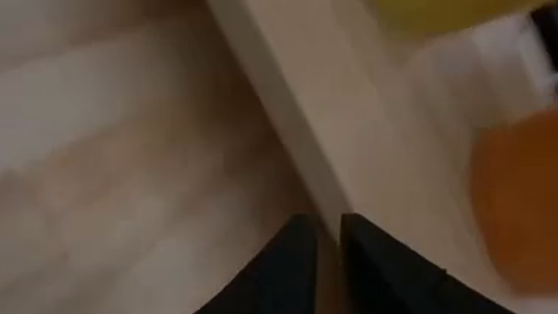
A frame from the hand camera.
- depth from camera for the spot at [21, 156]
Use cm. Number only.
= 11.8
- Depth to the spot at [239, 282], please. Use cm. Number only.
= 7.0
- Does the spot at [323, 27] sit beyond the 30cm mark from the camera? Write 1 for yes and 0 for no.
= 0
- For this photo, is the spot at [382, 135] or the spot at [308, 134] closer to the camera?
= spot at [308, 134]
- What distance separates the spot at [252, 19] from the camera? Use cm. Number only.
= 12.7
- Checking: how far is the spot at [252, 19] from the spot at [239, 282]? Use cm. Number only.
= 7.9
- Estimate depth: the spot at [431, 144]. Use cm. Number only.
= 17.4
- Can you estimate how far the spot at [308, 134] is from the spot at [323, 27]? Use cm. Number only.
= 3.7
